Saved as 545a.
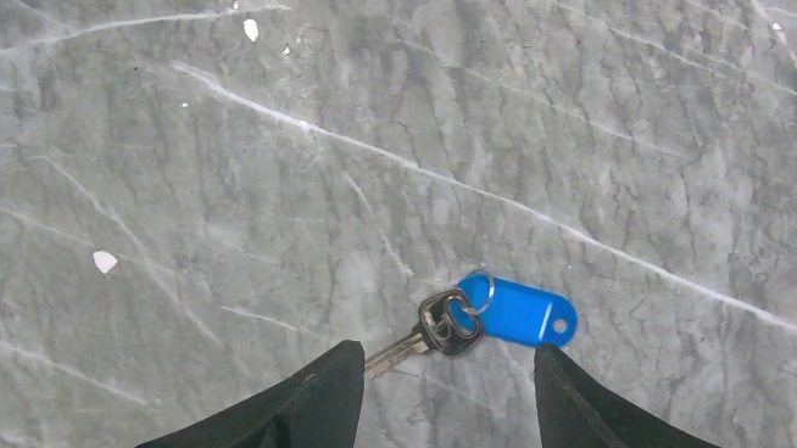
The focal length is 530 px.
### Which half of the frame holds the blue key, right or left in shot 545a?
right

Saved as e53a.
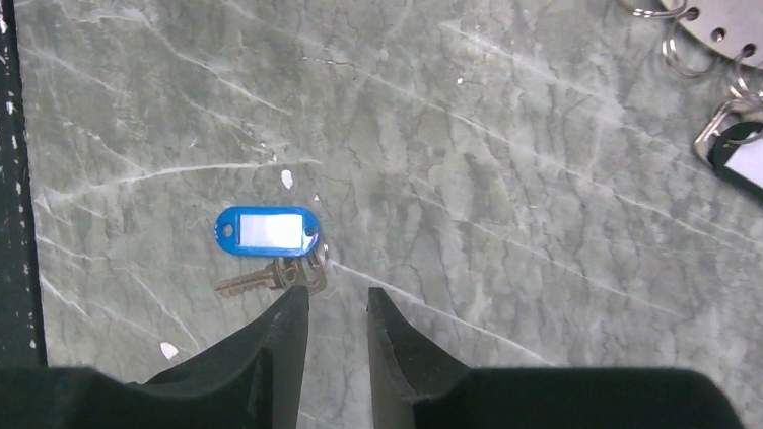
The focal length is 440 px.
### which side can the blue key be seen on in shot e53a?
left

